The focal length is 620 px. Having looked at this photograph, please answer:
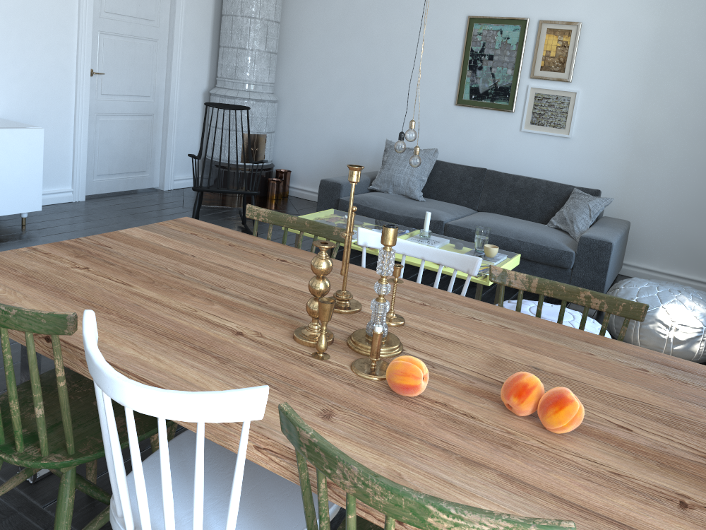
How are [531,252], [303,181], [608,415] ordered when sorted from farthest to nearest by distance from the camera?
[303,181] > [531,252] > [608,415]

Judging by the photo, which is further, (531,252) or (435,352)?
(531,252)

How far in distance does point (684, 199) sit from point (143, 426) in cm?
466

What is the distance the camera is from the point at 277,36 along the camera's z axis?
627 cm

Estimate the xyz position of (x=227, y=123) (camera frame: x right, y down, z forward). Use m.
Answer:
(-1.28, -1.44, 6.24)

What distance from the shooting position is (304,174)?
669cm

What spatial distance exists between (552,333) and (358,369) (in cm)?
66

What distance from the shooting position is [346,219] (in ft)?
39.3

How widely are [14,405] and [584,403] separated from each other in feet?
4.09

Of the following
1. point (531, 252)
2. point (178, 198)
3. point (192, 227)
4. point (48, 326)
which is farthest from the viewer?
point (178, 198)

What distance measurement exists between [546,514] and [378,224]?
11620mm

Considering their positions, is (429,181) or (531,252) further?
(429,181)

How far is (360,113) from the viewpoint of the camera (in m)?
6.21

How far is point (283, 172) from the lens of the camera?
260 inches

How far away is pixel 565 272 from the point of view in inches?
172

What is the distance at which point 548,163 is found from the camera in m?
5.38

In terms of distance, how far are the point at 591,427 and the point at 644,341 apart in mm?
2522

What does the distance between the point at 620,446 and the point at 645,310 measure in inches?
24.9

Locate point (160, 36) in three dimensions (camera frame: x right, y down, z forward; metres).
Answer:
(-1.87, -2.20, 5.81)

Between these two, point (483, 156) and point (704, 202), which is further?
point (483, 156)

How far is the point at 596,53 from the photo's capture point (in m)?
4.99

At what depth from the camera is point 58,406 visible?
1649mm

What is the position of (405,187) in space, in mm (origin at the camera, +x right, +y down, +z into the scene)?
(454, -668, 5330)
